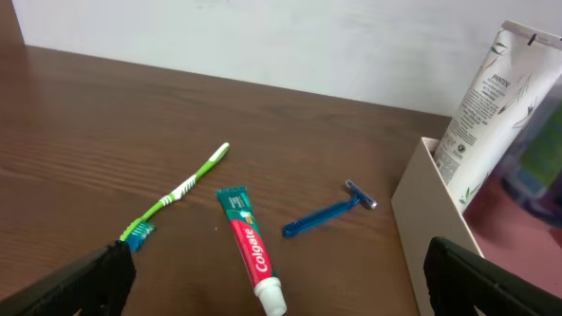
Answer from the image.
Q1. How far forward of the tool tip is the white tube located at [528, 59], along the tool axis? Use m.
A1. approx. 0.165 m

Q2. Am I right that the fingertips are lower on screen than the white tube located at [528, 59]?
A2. yes

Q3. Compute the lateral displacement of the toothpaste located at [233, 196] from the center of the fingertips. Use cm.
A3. left 4.1 cm

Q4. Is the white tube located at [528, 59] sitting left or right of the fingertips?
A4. right

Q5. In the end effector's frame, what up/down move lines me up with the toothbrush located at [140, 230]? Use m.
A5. down 0.118 m

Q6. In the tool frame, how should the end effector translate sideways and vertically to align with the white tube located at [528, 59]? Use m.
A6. right 0.194 m, up 0.030 m

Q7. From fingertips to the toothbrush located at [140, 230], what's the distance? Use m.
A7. approx. 0.221 m

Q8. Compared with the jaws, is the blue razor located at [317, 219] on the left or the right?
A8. right

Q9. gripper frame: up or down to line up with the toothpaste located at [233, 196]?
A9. down

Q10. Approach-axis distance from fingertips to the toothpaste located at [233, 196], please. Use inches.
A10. approx. 7.7 in

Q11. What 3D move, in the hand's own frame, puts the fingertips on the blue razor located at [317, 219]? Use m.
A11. right 0.047 m, down 0.138 m, forward 0.185 m

